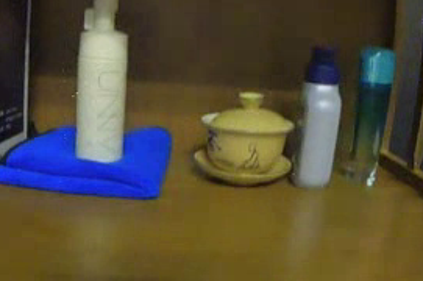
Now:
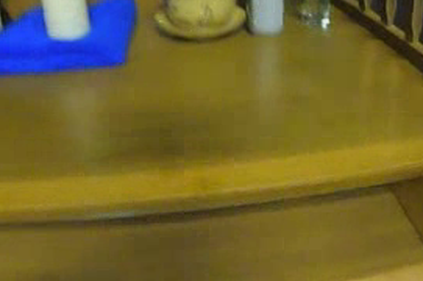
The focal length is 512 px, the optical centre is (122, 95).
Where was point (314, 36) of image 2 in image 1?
[358, 193]
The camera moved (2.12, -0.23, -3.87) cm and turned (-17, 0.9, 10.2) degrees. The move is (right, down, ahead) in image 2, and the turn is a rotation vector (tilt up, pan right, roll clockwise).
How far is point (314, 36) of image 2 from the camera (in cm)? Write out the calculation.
In image 1: (358, 193)
Lens distortion: too large to triangulate
Depth ≈ 45.3 cm
